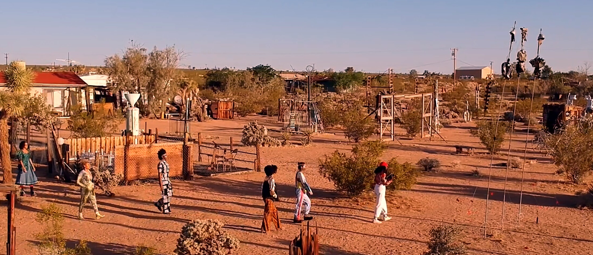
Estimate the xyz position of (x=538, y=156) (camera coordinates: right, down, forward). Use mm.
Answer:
(9342, 1126, 24252)

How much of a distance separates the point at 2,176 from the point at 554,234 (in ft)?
47.3

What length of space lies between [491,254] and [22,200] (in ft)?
33.5

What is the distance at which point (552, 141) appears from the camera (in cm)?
1927

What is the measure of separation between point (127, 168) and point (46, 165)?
4704 millimetres

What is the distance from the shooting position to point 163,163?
506 inches

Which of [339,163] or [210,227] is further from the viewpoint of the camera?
[339,163]

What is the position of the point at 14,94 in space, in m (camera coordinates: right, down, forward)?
(-6.67, -0.77, 15.43)

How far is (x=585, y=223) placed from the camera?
519 inches

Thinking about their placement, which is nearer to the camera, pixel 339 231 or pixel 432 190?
pixel 339 231

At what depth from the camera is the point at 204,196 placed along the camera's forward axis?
1564cm

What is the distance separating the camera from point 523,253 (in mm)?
10787

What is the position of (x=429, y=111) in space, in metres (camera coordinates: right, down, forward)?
(8.16, -1.01, 38.98)

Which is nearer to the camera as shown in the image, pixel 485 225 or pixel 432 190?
pixel 485 225

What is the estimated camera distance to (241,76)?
226 feet

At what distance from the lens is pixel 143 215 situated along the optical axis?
13472 millimetres

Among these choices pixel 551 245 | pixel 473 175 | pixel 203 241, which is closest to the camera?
pixel 203 241

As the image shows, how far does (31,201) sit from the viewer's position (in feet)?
47.7

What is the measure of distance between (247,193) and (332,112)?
20.2 metres

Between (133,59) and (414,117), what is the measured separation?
20728 mm

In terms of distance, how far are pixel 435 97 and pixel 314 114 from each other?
272 inches

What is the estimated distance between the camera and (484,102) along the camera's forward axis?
4620 cm

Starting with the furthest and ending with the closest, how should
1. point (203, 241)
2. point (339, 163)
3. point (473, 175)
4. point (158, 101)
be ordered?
point (158, 101), point (473, 175), point (339, 163), point (203, 241)
